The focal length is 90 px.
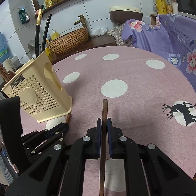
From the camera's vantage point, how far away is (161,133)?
0.435 ft

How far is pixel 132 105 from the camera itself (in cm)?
19.2

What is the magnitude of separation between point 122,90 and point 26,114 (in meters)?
0.368

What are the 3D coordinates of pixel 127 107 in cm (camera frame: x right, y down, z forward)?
(6.5, 2.0, 19.3)

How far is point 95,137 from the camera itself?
0.272 feet

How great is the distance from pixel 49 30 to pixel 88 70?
3.270ft

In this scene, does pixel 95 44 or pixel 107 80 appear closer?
pixel 107 80

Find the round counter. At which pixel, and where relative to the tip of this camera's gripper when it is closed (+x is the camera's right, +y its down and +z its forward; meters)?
(141, 78), offset (0.113, -0.090, 0.107)

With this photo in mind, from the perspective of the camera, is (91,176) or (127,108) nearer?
(91,176)

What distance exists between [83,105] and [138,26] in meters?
0.578

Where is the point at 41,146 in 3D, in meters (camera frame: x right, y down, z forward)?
(-0.084, 0.070, 0.103)

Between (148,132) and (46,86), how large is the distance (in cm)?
21.1

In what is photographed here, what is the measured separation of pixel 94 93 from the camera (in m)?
0.250

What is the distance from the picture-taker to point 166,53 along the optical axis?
0.486m

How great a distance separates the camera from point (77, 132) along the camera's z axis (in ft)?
0.614

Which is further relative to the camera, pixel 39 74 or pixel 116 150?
pixel 39 74

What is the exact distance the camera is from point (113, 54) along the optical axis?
0.383 m

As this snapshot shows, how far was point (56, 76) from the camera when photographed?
0.196 m
